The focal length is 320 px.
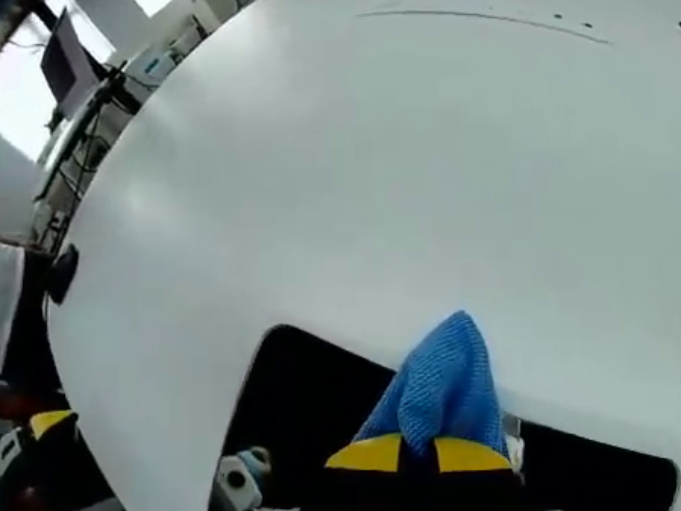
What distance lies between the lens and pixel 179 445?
16.6cm

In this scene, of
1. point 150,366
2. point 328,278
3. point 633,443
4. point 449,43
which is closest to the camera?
point 633,443

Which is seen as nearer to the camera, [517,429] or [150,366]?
[517,429]

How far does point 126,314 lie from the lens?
9.35 inches

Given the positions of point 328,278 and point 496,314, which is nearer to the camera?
point 496,314

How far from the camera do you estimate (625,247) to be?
4.48 inches

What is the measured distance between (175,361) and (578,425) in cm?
23.8

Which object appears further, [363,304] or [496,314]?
[363,304]

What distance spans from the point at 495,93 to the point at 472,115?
32 mm

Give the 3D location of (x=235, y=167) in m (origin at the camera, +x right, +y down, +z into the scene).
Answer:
(-0.087, -0.072, 0.244)

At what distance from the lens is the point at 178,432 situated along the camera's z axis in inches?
6.68

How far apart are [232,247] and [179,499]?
181mm

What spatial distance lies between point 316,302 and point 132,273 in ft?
0.68

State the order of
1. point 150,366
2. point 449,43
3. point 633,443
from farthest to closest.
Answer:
point 449,43, point 150,366, point 633,443

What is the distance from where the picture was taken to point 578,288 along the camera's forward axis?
0.385ft

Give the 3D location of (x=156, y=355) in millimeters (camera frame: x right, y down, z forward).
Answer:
(-140, 68, 202)

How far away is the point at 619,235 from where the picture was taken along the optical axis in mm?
117

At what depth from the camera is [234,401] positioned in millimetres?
162

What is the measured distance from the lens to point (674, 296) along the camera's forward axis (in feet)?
0.30

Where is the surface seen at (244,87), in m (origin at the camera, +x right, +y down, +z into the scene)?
(-0.113, -0.188, 0.311)

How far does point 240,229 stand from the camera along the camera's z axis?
0.691ft

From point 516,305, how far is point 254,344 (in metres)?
0.14

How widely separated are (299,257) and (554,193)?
0.478ft
